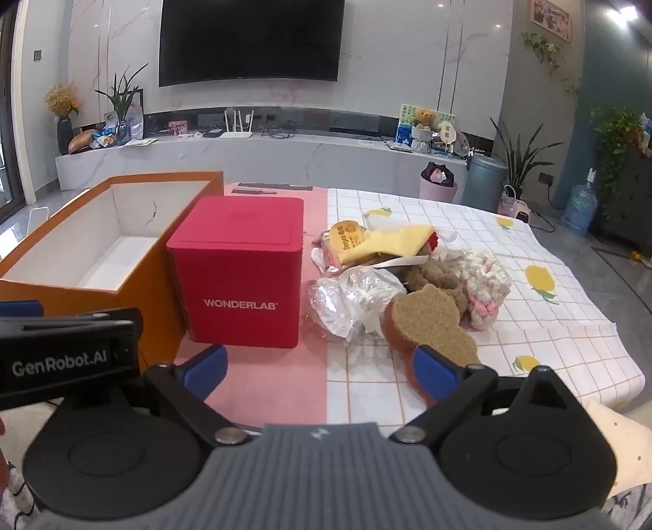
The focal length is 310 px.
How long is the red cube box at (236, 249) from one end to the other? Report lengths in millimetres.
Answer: 158 mm
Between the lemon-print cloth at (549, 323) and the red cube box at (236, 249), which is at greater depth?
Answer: the lemon-print cloth
